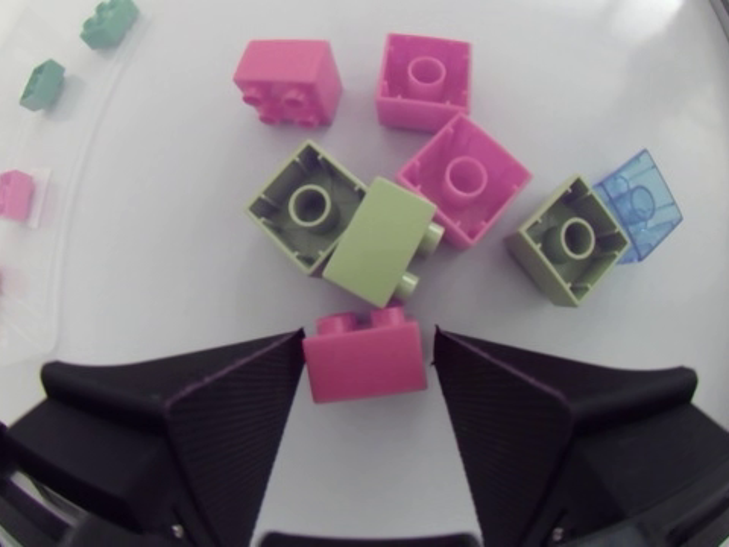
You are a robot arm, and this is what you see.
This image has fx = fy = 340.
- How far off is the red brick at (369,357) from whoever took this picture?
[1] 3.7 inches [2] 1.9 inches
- [1] 3.7 inches
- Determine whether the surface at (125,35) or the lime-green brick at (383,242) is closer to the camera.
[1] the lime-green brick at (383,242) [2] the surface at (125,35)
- [1] the lime-green brick at (383,242)
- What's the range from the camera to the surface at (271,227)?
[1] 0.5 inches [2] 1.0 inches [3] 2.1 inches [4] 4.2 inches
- [4] 4.2 inches
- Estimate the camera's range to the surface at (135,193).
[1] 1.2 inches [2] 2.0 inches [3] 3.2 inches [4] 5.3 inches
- [4] 5.3 inches
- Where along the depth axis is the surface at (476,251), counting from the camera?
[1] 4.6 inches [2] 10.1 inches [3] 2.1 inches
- [1] 4.6 inches
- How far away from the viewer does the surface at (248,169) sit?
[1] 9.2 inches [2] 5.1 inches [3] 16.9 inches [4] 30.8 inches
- [2] 5.1 inches
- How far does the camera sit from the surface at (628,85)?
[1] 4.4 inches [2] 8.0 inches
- [1] 4.4 inches
